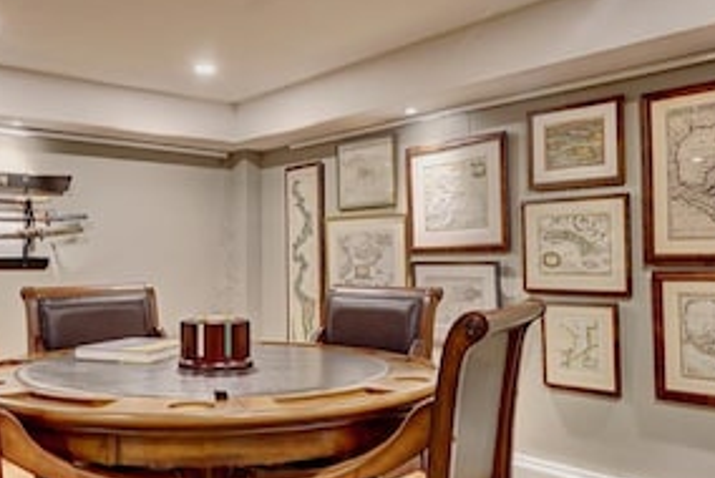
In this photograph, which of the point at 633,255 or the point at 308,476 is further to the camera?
the point at 633,255

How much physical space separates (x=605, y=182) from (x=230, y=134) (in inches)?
99.0

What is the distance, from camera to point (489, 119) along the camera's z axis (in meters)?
3.82

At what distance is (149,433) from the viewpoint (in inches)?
61.0

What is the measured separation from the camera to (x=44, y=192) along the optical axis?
423 cm

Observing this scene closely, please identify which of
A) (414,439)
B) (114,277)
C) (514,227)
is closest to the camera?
(414,439)

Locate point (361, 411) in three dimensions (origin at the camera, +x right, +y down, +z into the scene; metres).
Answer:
(0.00, 0.40, 1.70)

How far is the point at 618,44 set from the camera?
2.97m

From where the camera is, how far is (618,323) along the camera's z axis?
3333mm

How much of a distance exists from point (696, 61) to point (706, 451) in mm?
1557

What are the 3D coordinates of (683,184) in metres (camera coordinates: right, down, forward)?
(1.29, -0.22, 3.12)

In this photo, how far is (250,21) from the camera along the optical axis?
3.26 m

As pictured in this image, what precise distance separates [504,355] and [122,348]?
4.38 ft

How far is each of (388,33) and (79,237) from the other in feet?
7.60

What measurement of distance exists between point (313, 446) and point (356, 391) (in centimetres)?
25

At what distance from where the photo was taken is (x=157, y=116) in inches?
177

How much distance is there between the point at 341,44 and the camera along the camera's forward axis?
3679mm

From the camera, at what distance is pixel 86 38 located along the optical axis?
338 cm

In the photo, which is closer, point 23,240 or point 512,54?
point 512,54

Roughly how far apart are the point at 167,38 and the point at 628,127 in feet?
7.04

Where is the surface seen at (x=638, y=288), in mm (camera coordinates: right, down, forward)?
(1172, 209, 3280)

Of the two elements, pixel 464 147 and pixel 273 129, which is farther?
pixel 273 129

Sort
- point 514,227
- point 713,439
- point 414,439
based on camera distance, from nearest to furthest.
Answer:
point 414,439 < point 713,439 < point 514,227
